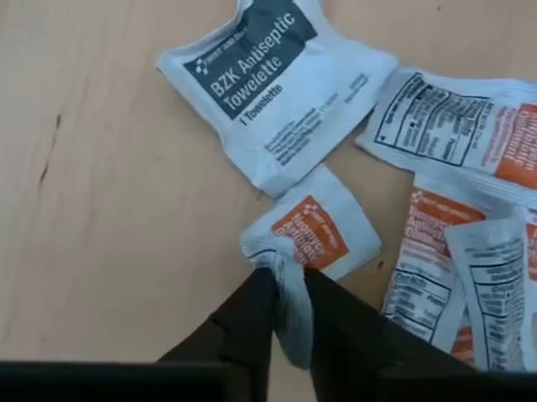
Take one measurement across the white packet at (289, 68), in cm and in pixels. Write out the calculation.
Actual span: about 4.4 cm
Opposite edges: (215, 128), (336, 32)
Span in pixels = sqrt((336 - 215)^2 + (128 - 32)^2) = 154 px
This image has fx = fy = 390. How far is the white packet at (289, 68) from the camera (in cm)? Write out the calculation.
Depth = focal length * actual span / span in pixels = 390 * 4.4 / 154 = 11.1 cm
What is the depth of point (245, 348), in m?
0.064
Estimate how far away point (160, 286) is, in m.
0.112
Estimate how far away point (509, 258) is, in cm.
10.0
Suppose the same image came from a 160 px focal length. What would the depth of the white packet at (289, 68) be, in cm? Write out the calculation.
Depth = focal length * actual span / span in pixels = 160 * 4.4 / 154 = 4.6 cm
